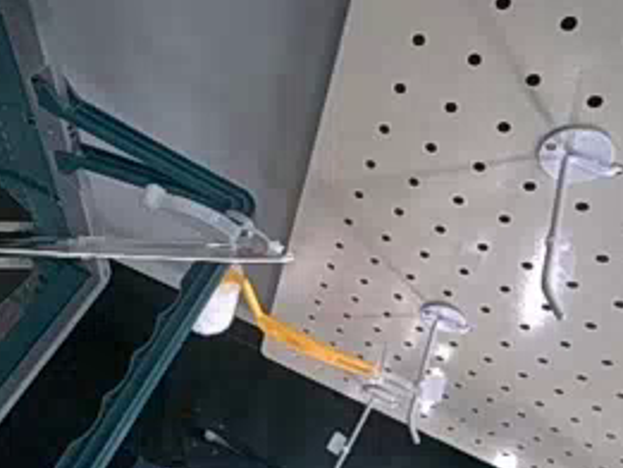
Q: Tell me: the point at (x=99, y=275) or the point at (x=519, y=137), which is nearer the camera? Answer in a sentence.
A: Looking at the point at (x=99, y=275) and the point at (x=519, y=137), what sits nearer the lens is the point at (x=519, y=137).
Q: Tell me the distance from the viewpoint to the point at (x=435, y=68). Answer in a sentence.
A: The camera is separated from the point at (x=435, y=68) by 11.0 in.
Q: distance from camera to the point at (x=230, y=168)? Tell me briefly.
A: The depth of the point at (x=230, y=168) is 17.7 in.
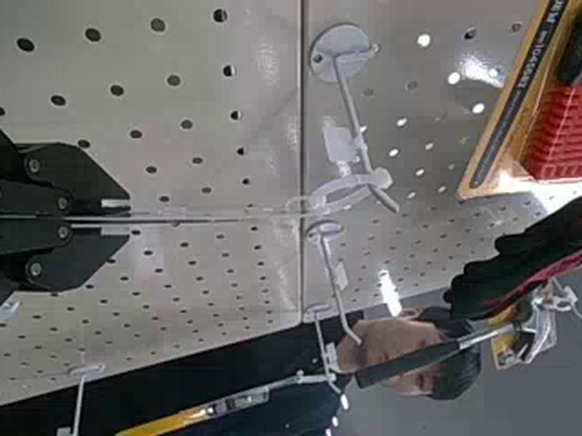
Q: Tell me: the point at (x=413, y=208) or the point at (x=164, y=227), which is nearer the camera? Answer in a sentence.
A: Looking at the point at (x=413, y=208) and the point at (x=164, y=227), what sits nearer the lens is the point at (x=164, y=227).
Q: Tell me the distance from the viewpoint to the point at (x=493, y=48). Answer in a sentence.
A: The camera is separated from the point at (x=493, y=48) by 9.4 in.
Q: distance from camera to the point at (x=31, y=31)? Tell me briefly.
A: The depth of the point at (x=31, y=31) is 6.7 in.
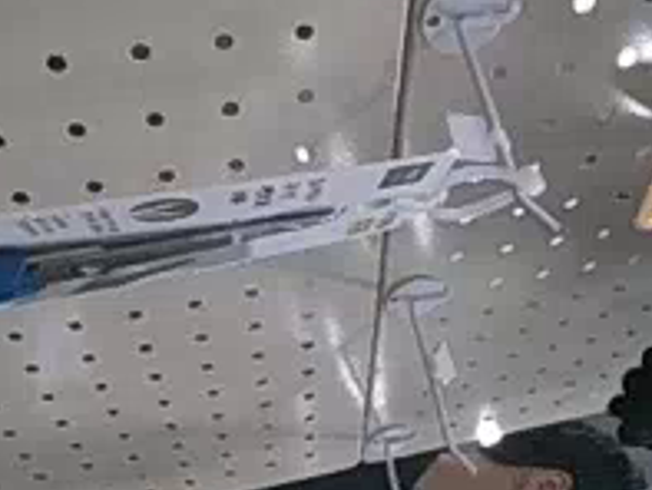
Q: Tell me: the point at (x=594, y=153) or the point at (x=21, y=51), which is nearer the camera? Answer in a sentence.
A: Looking at the point at (x=594, y=153) and the point at (x=21, y=51), what sits nearer the lens is the point at (x=21, y=51).
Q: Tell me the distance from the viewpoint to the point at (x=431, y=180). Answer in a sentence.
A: The camera is separated from the point at (x=431, y=180) by 7.9 in.
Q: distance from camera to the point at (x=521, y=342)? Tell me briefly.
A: The depth of the point at (x=521, y=342) is 18.4 in.
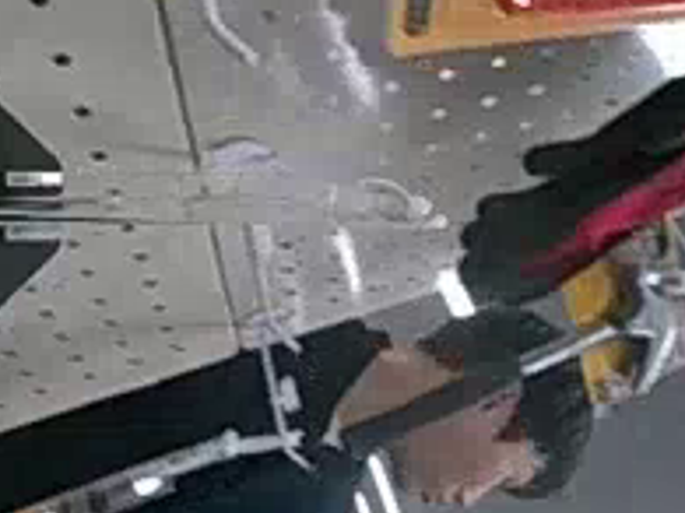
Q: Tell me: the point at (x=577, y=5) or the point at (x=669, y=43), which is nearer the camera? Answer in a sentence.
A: Looking at the point at (x=577, y=5) and the point at (x=669, y=43), what sits nearer the lens is the point at (x=577, y=5).
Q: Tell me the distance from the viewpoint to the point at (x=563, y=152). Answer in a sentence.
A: The camera is separated from the point at (x=563, y=152) by 12.9 in.
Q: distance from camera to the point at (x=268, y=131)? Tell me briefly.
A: The depth of the point at (x=268, y=131) is 14.3 in.
